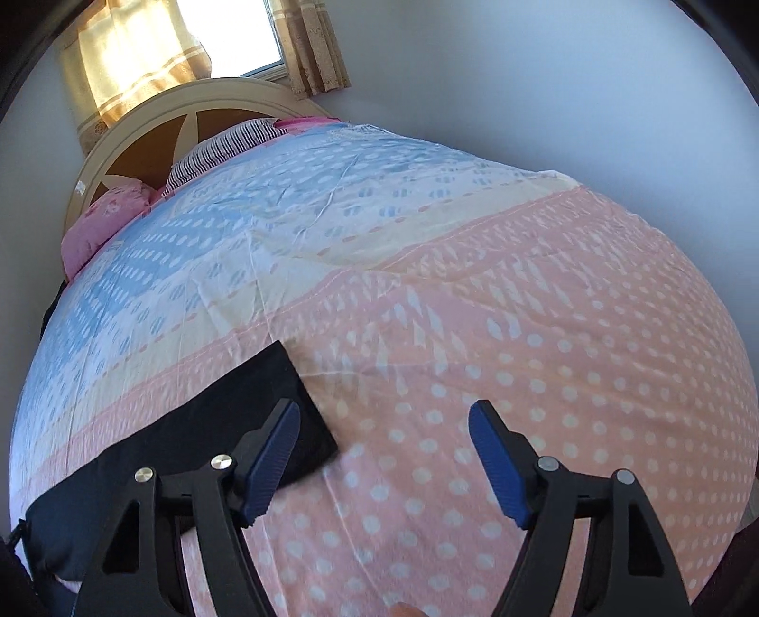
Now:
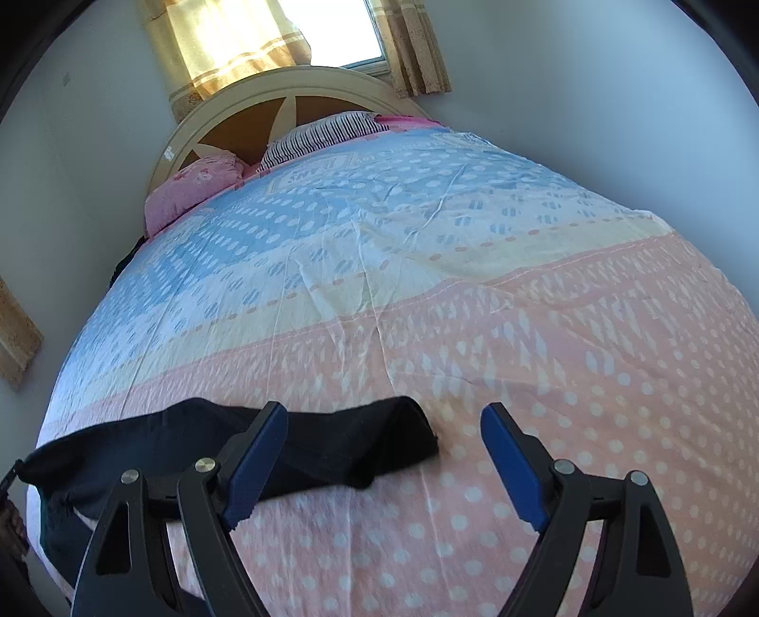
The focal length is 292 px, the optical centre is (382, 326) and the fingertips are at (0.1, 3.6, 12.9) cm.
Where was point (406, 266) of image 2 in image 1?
[294, 266]
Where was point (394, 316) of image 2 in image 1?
[285, 319]
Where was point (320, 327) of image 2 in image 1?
[218, 343]
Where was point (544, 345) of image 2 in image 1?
[439, 320]
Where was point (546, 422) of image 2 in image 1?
[449, 402]
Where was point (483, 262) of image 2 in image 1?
[372, 248]
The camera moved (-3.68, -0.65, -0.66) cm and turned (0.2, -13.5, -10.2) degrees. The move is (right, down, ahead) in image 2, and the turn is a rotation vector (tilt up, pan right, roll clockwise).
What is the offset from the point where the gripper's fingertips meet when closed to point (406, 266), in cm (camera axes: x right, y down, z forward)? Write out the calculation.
Match in image 1: (294, 266)
Lens distortion: too large to triangulate
Depth ≈ 33.0 cm
Right of the camera = (x - centre x) * depth / focal length = (406 - 382) * 33.0 / 292 = 2.7 cm
Down from the camera = (y - centre y) * depth / focal length = (266 - 326) * 33.0 / 292 = -6.8 cm
From the fingertips = (right, down, depth) - fingertips = (2.7, -6.8, 33.0) - (0.1, 3.6, 12.9) = (2.6, -10.4, 20.1) cm
Would the fingertips close on that exact spot? no
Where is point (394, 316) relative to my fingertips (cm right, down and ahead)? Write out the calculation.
Match in image 1: (285, 319)
Lens distortion: too large to triangulate
Depth ≈ 27.8 cm
Right of the camera = (x - centre x) * depth / focal length = (394 - 382) * 27.8 / 292 = 1.1 cm
Down from the camera = (y - centre y) * depth / focal length = (316 - 326) * 27.8 / 292 = -1.0 cm
From the fingertips = (right, down, depth) - fingertips = (1.1, -1.0, 27.8) - (0.1, 3.6, 12.9) = (1.0, -4.6, 14.9) cm
Would the fingertips close on that exact spot? no
